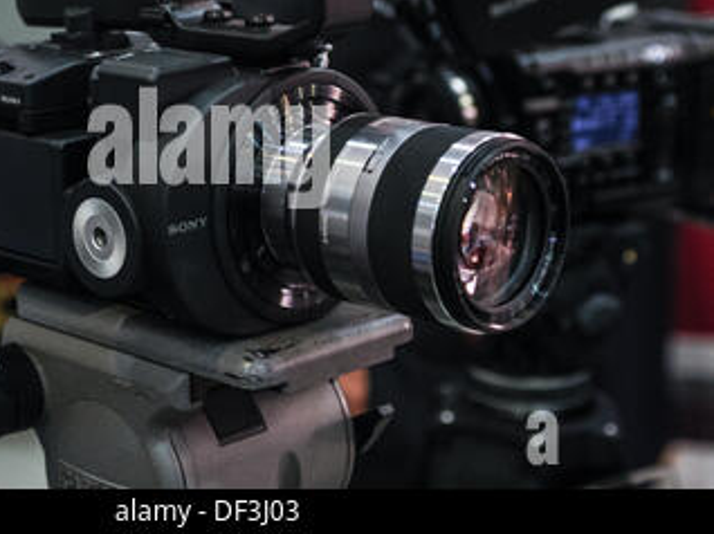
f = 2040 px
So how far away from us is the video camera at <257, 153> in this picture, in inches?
27.6 in
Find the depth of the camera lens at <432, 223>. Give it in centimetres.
66.3 cm
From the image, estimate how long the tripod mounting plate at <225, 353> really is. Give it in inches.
5.2 in
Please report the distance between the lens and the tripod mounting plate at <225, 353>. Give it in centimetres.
69.6 cm
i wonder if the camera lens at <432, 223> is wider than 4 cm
Yes
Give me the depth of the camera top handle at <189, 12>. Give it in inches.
29.0 in
